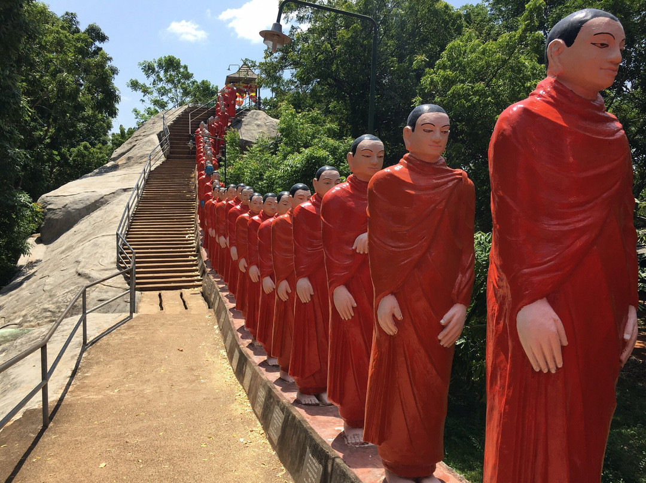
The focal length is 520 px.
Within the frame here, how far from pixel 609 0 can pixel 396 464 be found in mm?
11350

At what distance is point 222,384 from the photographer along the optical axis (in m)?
7.12

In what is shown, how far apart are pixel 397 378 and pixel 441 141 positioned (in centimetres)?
135

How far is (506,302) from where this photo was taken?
2113mm

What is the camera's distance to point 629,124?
40.0 ft

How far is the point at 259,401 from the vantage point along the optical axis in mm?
5816

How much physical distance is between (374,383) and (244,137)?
80.0 ft

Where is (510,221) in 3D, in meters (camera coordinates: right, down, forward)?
(0.76, -0.08, 2.10)

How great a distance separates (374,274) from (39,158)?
70.5 ft

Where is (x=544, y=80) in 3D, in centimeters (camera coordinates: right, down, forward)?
(95, -69, 221)

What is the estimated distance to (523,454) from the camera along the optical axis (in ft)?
6.74

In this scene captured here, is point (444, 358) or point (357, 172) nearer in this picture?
point (444, 358)

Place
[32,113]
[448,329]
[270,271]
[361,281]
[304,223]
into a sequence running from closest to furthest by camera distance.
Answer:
[448,329]
[361,281]
[304,223]
[270,271]
[32,113]

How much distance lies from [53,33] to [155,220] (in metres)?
13.3

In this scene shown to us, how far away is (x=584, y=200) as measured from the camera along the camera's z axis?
2010mm

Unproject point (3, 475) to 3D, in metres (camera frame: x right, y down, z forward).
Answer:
(-2.79, 2.04, 4.51)

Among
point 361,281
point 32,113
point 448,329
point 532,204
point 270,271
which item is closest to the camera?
point 532,204

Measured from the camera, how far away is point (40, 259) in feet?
60.0

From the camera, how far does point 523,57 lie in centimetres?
1230

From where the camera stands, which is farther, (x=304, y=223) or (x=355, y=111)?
(x=355, y=111)

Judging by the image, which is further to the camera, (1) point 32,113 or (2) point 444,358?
(1) point 32,113

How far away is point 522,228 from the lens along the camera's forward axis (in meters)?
2.07

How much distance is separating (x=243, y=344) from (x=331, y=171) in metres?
3.62
